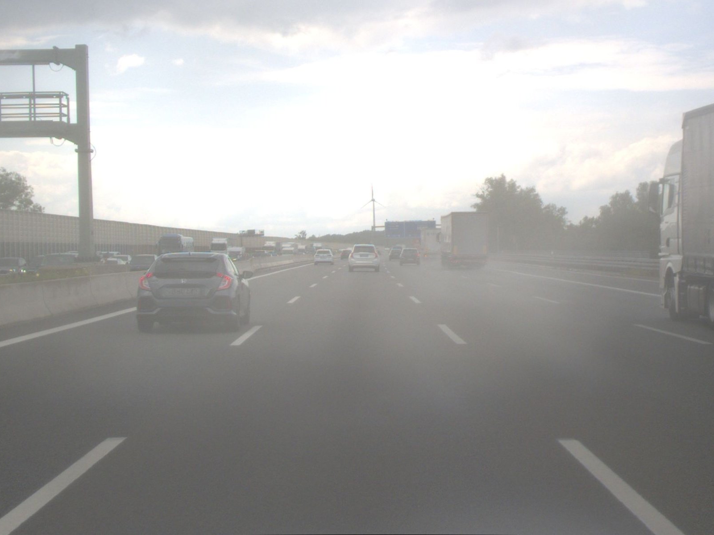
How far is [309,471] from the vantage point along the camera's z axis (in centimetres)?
1044

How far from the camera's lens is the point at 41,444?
11.8 m

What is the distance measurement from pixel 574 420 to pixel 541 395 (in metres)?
2.23

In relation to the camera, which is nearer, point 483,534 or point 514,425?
point 483,534

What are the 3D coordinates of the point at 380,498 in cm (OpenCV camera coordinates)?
(14, 137, 911)

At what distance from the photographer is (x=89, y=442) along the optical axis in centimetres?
1185

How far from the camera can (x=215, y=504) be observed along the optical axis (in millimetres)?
8961

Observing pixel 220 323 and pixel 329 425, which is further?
pixel 220 323

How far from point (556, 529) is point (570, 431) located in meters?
4.48

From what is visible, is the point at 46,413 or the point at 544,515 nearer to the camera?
the point at 544,515

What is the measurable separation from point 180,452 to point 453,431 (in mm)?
2439

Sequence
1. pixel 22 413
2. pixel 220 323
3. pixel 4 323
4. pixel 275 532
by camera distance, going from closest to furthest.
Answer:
pixel 275 532, pixel 22 413, pixel 220 323, pixel 4 323

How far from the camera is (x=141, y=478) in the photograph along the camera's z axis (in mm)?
9972

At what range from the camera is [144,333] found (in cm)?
2541

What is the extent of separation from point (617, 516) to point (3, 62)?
4588 centimetres

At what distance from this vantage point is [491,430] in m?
12.7

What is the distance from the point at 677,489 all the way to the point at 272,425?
14.0ft

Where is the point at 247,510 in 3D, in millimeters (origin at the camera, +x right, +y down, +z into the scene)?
(-645, 1422, 9027)

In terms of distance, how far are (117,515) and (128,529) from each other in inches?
19.2

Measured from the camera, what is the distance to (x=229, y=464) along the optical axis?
35.1 ft

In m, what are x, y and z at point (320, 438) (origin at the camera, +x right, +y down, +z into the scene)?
(-0.29, 1.32, 11.86)

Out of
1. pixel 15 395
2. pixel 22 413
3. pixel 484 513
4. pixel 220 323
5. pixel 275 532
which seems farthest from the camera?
pixel 220 323

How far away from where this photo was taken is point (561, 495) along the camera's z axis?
9.32 m
